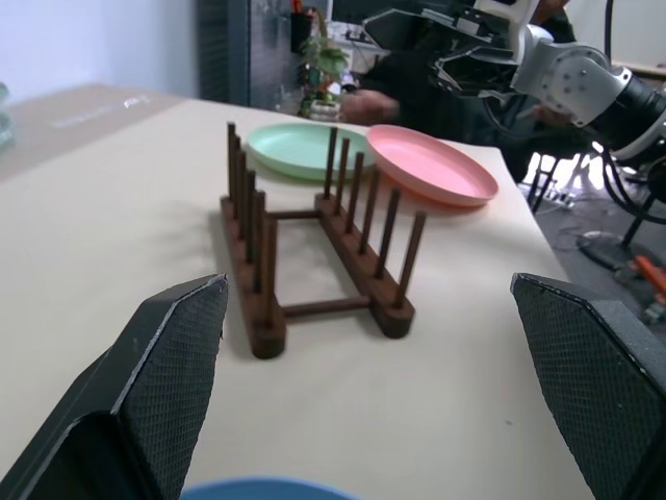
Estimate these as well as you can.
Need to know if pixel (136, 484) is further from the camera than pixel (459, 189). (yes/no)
no
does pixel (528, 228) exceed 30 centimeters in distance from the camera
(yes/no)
yes
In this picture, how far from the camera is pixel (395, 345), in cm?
Pixel (395, 345) sits about 29 centimeters away.
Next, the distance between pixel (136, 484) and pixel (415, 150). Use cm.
Estimated: 63 centimeters.
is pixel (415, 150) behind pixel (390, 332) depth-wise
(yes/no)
yes
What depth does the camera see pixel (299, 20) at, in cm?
Around 118 centimeters.
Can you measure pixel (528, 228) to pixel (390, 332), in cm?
Around 29 centimeters.
